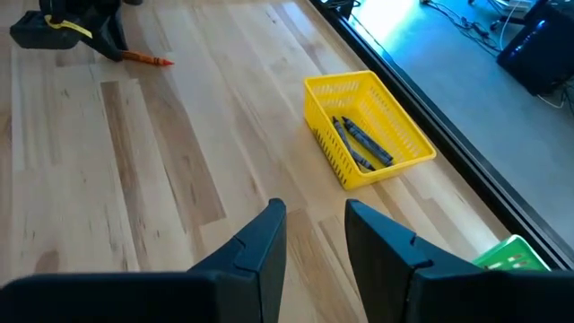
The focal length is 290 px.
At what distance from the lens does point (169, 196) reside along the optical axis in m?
0.30

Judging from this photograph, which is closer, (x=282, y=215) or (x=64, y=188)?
(x=282, y=215)

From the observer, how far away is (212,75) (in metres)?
0.42

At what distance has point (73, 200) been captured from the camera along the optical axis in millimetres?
277

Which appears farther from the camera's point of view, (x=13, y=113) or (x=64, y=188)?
(x=13, y=113)

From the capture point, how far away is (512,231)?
0.37 meters

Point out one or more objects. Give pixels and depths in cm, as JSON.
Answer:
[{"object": "yellow bin", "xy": [369, 127], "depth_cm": 41.7}]

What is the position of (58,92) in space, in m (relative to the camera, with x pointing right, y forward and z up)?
(-0.280, 0.344, 0.082)

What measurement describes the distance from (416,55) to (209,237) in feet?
8.17

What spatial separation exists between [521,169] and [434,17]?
5.742 feet

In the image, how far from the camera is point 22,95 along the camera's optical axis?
0.33m

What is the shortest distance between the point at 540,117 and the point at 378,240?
2.81 m

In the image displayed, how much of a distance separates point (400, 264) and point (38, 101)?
0.42 metres

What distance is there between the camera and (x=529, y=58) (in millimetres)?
2332

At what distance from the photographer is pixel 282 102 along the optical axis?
1.364 ft

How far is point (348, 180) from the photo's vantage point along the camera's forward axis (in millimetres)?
332

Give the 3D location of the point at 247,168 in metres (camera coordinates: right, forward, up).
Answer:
(-0.052, 0.341, -0.008)

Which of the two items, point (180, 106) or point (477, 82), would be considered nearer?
point (180, 106)
